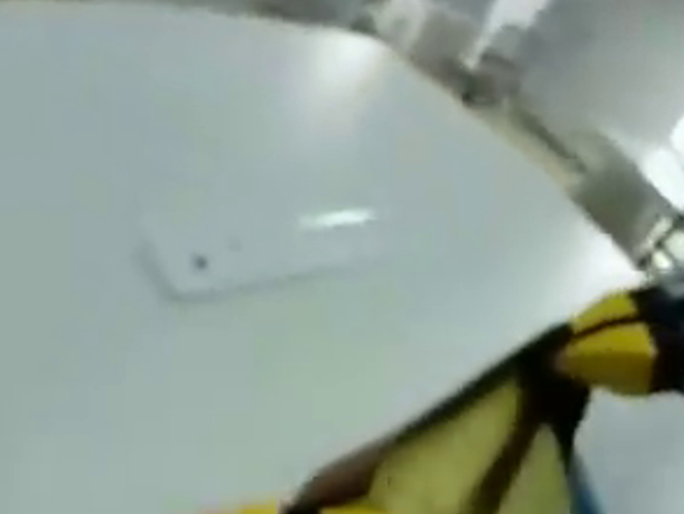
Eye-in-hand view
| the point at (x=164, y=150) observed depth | 0.39 meters. |
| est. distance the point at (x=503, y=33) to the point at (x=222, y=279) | 4.00 meters. |
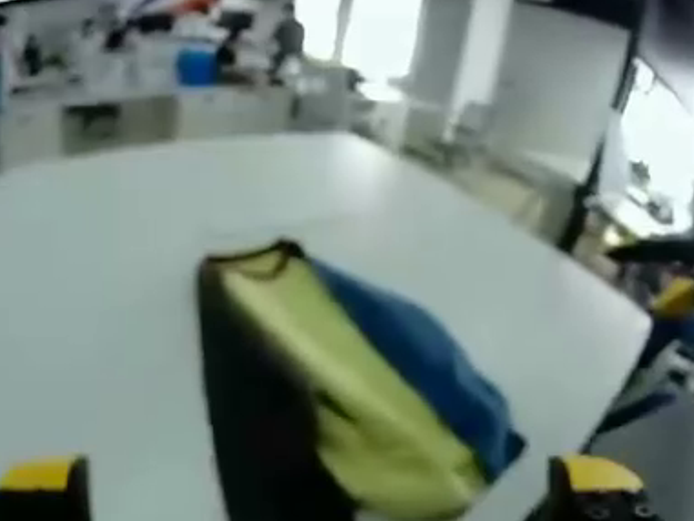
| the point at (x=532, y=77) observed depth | 4.25 meters. |
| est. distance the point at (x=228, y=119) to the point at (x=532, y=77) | 3.99 meters. |
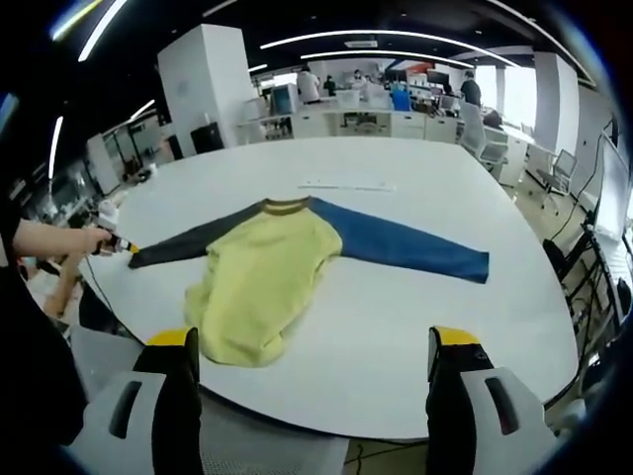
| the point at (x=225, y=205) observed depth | 0.62 meters. |
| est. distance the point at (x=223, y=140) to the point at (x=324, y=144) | 2.27 meters. |
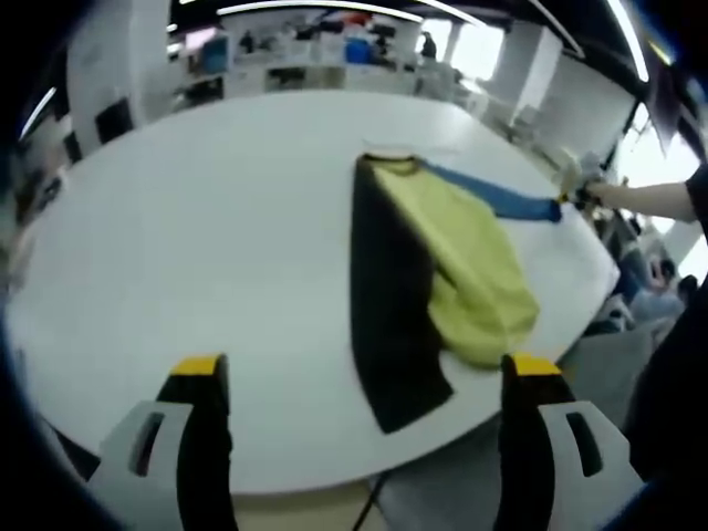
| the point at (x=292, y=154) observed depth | 0.45 meters. |
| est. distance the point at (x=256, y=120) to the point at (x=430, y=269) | 0.66 meters. |
